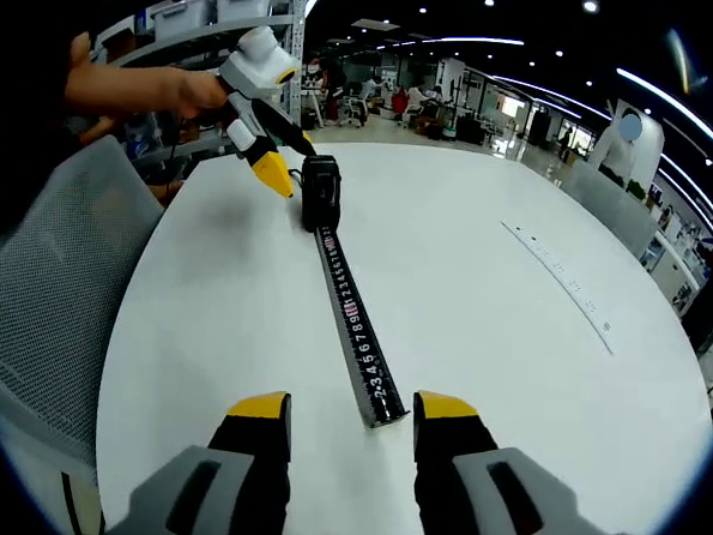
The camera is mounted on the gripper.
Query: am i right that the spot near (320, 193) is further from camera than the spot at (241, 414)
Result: yes
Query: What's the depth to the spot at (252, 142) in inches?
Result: 8.3 inches from the camera.
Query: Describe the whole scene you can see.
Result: A black tape measure lies on a white table with its numbered black tape pulled out towards my gripper, and another gripper with yellow tips is beside its case. A thin white strip that looks like a ruler lies further to the right on the table. Behind the table is a large indoor workspace with shelves, chairs, people and long bright ceiling lights.
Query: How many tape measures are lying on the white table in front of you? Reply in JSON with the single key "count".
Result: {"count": 1}
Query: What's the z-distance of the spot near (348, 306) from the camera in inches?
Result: The depth is 8.7 inches.
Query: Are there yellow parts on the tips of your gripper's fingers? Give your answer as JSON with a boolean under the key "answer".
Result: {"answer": true}
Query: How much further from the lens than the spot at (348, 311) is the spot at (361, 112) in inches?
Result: The gap is 153.4 inches.
